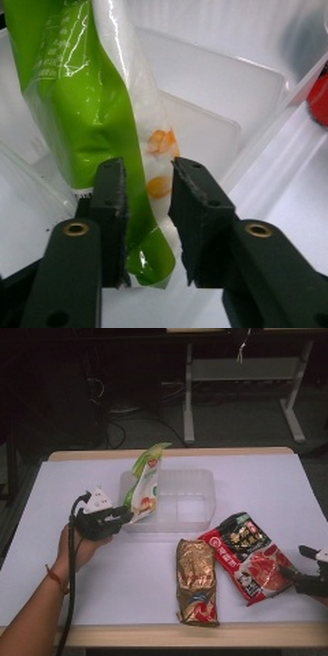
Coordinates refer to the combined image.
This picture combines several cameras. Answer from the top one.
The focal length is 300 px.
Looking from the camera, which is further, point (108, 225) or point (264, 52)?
point (264, 52)

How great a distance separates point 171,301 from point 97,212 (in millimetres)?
108

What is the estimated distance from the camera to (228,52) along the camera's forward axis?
0.283m

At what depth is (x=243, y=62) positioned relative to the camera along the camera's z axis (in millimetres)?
184

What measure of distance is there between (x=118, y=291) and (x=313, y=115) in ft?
0.641

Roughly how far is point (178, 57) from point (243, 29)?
87 mm

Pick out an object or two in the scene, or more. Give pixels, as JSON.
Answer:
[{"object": "green-and-white pouch", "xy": [97, 103]}, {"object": "clear plastic bin", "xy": [270, 75]}]

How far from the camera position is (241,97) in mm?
204

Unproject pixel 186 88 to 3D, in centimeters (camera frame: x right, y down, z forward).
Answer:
(1.6, -5.7, 22.7)

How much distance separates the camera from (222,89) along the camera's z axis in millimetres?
208

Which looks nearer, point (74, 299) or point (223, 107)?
point (74, 299)

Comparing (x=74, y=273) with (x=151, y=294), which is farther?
(x=151, y=294)

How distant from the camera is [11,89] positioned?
177 mm

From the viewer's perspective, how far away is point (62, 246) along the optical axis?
0.201 feet

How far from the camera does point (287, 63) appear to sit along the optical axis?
259 mm

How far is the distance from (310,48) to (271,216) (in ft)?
0.450

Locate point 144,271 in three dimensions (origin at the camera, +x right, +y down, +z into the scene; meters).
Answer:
(-0.008, 0.040, 0.111)

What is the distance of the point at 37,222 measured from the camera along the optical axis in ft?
0.609
